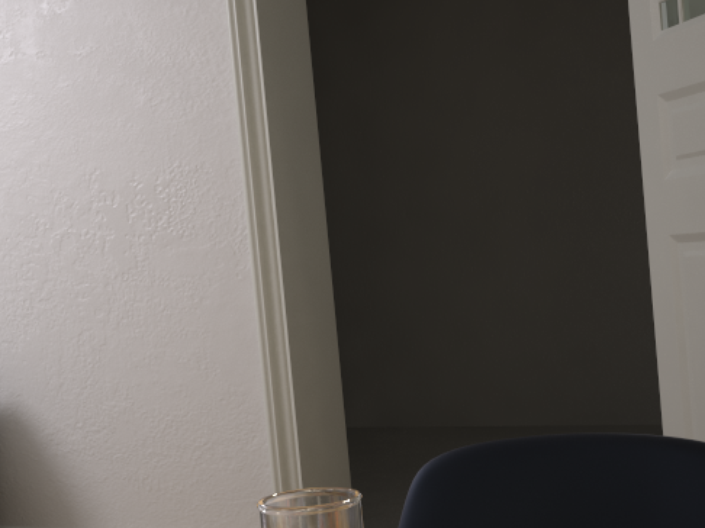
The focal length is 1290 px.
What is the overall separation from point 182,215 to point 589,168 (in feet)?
11.1

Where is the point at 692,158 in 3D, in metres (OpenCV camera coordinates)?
(0.74, -0.23, 2.87)

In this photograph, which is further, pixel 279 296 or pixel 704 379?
pixel 279 296

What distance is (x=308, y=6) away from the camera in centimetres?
752

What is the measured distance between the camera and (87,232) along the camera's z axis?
4.03 m

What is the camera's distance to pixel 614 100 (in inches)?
261

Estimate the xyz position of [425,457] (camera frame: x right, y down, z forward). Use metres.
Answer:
(0.35, 0.93, 6.19)

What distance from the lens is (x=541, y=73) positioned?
6.83 meters

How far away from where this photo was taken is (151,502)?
3963mm

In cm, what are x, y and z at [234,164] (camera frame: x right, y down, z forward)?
(-34, -29, 374)

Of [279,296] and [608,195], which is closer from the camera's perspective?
[279,296]

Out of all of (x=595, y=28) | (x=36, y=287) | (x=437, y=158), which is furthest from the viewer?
(x=437, y=158)

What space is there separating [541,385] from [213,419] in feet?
11.2

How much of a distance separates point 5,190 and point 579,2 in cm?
356

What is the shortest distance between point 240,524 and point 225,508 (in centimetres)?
7

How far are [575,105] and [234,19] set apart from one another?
11.2ft

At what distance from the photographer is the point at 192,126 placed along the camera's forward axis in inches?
150

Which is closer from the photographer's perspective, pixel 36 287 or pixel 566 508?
pixel 566 508

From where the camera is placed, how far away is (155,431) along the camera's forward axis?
12.9 feet

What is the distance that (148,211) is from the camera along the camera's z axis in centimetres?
391

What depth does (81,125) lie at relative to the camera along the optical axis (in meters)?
4.02

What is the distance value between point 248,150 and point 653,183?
46.8 inches

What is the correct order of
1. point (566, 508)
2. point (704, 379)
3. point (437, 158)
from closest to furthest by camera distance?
point (566, 508) < point (704, 379) < point (437, 158)
